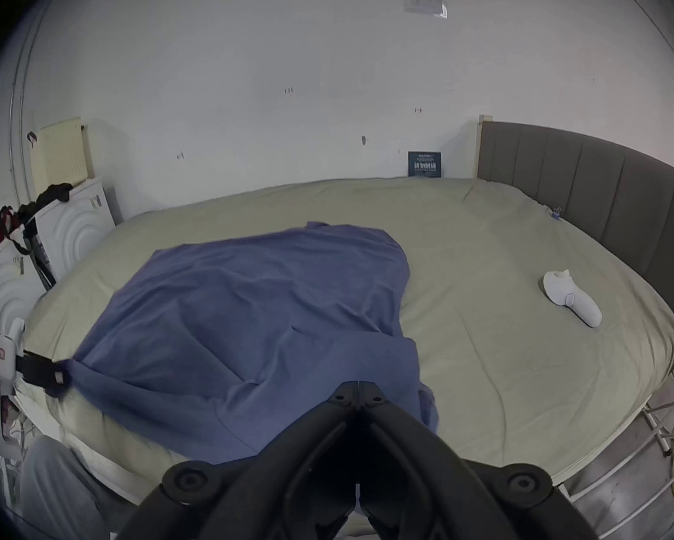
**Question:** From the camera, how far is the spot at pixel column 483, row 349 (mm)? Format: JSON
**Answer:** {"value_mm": 248}

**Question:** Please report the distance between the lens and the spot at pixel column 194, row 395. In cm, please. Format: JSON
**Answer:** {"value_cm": 22.5}

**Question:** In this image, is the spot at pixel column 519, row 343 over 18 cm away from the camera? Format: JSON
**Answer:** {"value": true}

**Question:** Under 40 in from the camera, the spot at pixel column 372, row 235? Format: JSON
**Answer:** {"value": true}

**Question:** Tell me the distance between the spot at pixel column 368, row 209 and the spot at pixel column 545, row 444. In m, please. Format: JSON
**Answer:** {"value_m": 0.643}

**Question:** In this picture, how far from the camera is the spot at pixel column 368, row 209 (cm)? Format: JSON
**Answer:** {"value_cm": 66.1}

